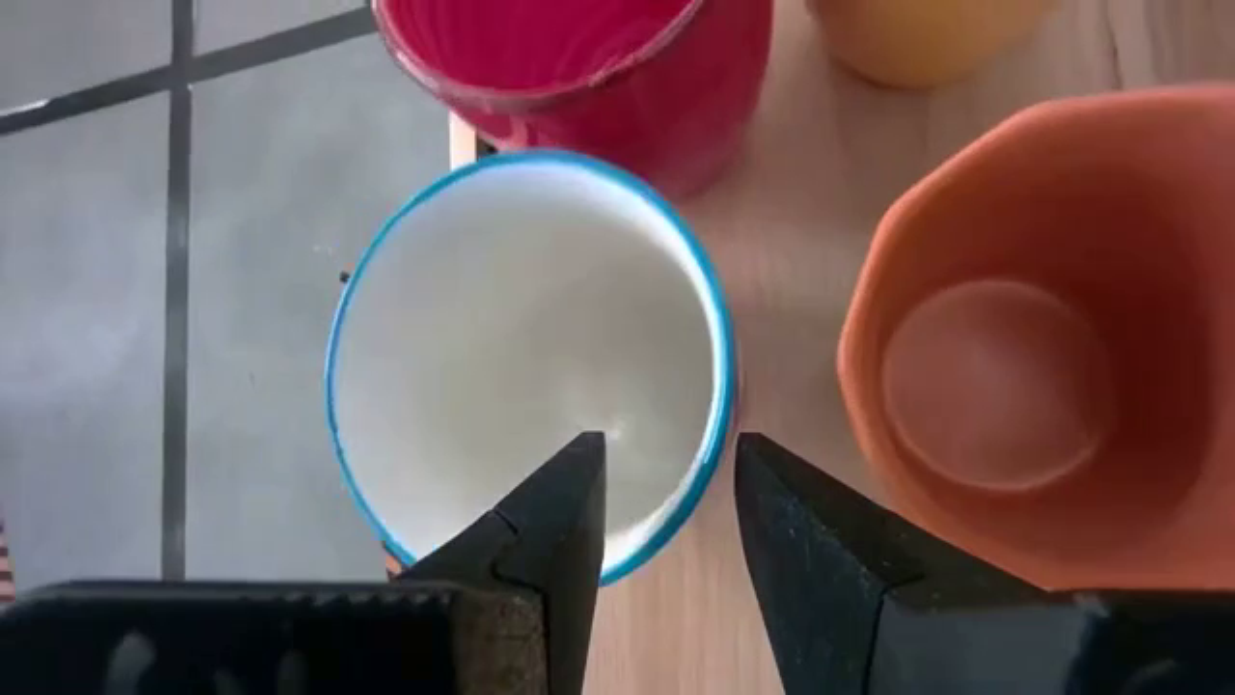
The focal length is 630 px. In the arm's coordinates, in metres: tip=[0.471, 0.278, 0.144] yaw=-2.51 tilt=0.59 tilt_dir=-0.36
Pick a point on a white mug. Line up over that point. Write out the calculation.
White mug: pixel (533, 329)
Going straight down, the gripper lands at: (679, 462)
Error right in the picture ≈ -0.032 m
Error up in the picture ≈ 0.026 m
Picture right, in the arm's axes = (cos(yaw), sin(yaw)) = (cos(-2.51), sin(-2.51)) = (-0.807, -0.590)
Picture up, in the arm's axes = (-sin(yaw), cos(yaw)) = (0.590, -0.807)
Move = error right · picture right + error up · picture up = -0.032 · (-0.807, -0.590) + 0.026 · (0.590, -0.807) = (0.041, -0.002) m
Goal = tip + move = (0.471, 0.278) + (0.041, -0.002) = (0.512, 0.276) m
Distance to move = √(0.041² + (-0.002)²) = 0.041 m
Lined up already (within 0.02 m)? 0.041 ≥ 0.02, so no
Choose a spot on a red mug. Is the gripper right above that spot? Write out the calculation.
Red mug: pixel (620, 80)
Going straight down, the gripper lands at: (679, 462)
Error right in the picture ≈ -0.010 m
Error up in the picture ≈ 0.072 m
Picture right, in the arm's axes = (cos(yaw), sin(yaw)) = (cos(-2.51), sin(-2.51)) = (-0.807, -0.590)
Picture up, in the arm's axes = (-sin(yaw), cos(yaw)) = (0.590, -0.807)
Move = error right · picture right + error up · picture up = -0.010 · (-0.807, -0.590) + 0.072 · (0.590, -0.807) = (0.051, -0.052) m
Goal = tip + move = (0.471, 0.278) + (0.051, -0.052) = (0.522, 0.226) m
Distance to move = √(0.051² + (-0.052)²) = 0.073 m
Lined up (within 0.02 m)? 0.073 ≥ 0.02, so no
